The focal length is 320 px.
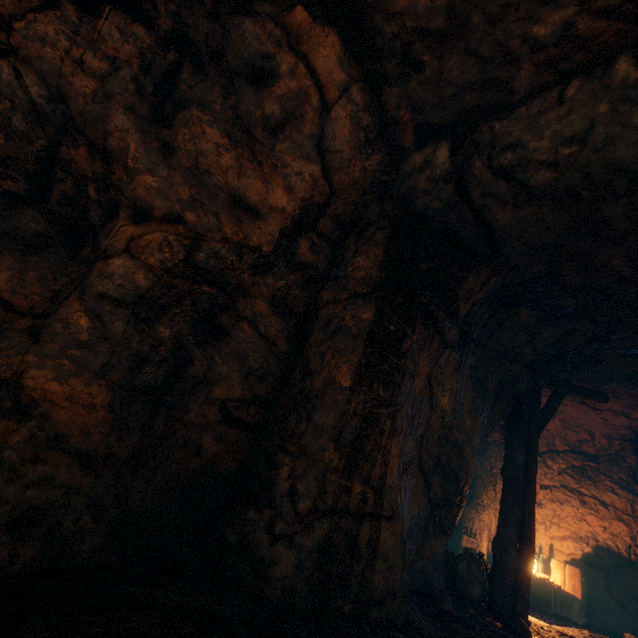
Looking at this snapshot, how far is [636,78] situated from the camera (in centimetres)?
285

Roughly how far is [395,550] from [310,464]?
1.11 m

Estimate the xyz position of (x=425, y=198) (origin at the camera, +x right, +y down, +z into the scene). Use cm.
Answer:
(139, -157, 418)

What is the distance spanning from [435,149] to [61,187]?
4.37 m

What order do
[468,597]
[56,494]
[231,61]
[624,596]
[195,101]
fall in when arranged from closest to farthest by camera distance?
[56,494], [231,61], [195,101], [468,597], [624,596]

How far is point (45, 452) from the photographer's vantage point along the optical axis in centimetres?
212

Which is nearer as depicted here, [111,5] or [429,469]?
[111,5]

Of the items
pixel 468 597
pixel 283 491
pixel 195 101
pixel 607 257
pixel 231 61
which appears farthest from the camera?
pixel 468 597

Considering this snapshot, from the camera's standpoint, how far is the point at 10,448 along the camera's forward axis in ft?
6.36

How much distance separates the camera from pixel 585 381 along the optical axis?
6.76m

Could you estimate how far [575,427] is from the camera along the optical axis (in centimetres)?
916

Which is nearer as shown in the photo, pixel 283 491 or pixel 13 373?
pixel 13 373

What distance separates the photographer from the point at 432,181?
411cm

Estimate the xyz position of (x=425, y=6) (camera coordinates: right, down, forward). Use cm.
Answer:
(100, -296, 302)

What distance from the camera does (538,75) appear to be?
10.6ft

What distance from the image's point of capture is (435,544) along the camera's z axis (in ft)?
16.7

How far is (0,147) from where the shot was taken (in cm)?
315

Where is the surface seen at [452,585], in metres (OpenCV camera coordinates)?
(2.31, 4.62, 5.53)

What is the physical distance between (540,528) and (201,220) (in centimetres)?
1173

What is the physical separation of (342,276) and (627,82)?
3.22m

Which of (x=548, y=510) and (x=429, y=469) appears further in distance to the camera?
(x=548, y=510)

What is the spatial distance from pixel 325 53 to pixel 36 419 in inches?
164

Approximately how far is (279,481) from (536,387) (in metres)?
5.83
